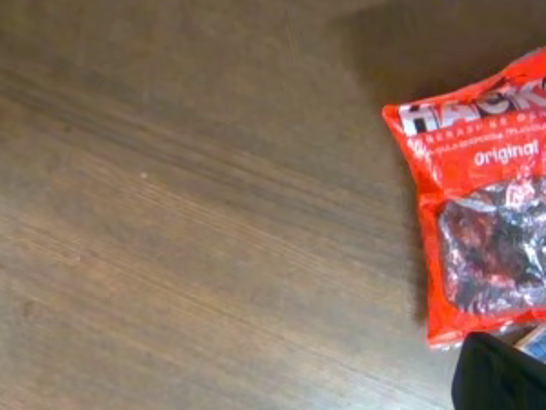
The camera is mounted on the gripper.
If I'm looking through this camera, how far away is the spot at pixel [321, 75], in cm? Looks like 34.6 centimeters.
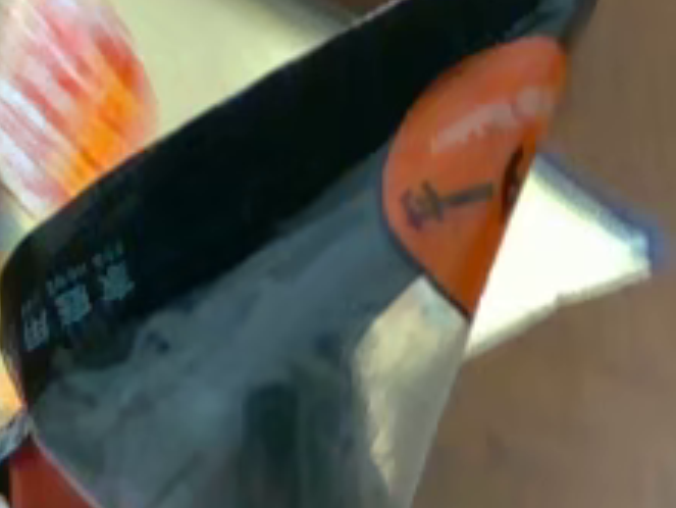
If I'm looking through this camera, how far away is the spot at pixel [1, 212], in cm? Looks like 25.1 centimeters.
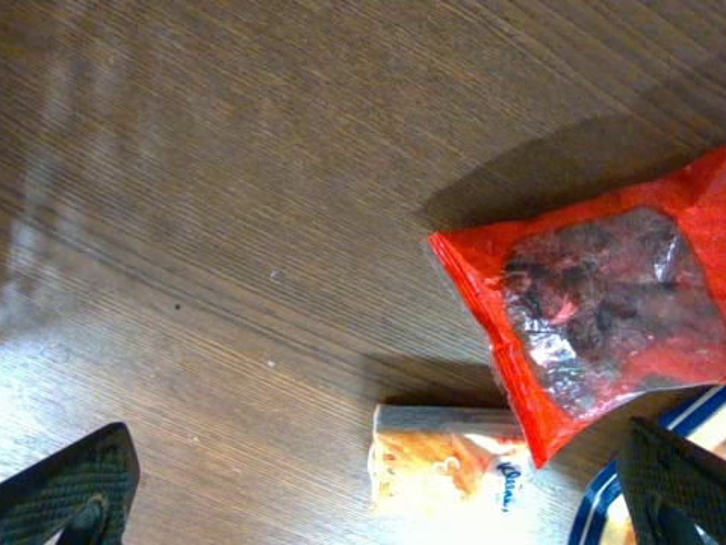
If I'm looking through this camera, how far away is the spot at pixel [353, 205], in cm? Looks like 21.5 centimeters.
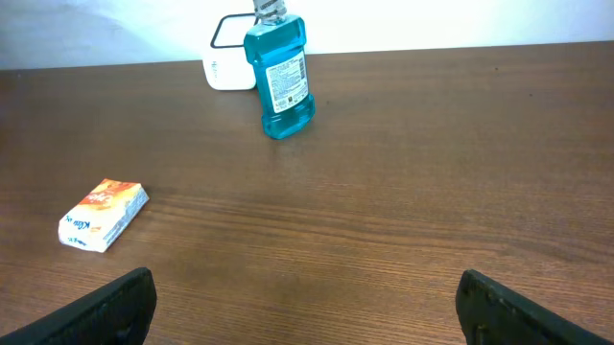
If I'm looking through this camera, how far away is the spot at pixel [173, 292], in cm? Looks like 26.0 centimeters.
